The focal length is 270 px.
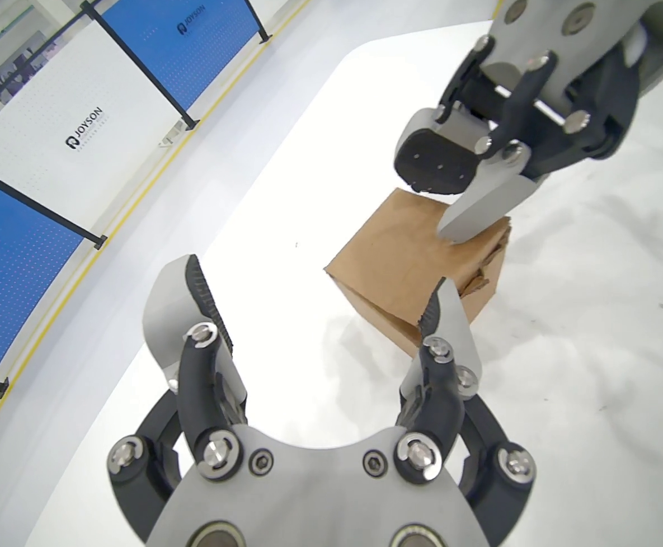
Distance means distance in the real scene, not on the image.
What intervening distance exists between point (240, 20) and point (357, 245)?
3775 millimetres

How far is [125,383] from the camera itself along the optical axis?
326 millimetres

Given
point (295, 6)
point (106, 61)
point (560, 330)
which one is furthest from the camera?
point (295, 6)

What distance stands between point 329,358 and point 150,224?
2.259m

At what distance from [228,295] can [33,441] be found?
2227 mm

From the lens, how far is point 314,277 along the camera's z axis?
0.286 meters

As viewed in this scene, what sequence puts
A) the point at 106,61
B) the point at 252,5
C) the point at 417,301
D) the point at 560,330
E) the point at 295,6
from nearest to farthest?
1. the point at 417,301
2. the point at 560,330
3. the point at 106,61
4. the point at 252,5
5. the point at 295,6

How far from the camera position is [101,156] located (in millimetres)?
2070

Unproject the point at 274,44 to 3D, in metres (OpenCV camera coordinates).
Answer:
(-0.613, -2.481, 2.780)

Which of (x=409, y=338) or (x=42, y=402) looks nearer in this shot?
(x=409, y=338)

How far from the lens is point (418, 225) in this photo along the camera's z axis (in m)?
0.167

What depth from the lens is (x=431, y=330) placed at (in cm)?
10.2

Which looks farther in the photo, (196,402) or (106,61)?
(106,61)

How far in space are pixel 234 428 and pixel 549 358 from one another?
207 mm

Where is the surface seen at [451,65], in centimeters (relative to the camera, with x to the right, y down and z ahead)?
(16.4, -28.5, 36.1)

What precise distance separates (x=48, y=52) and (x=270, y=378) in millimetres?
3115

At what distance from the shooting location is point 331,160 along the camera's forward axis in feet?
1.203

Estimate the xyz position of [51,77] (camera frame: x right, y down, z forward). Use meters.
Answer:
(-2.065, -1.457, 1.680)

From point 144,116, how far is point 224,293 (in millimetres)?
2864

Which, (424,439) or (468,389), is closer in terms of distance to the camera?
(424,439)

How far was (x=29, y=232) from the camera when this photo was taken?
176.4 cm

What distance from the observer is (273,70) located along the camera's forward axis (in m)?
2.426

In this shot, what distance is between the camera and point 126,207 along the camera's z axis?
2266mm
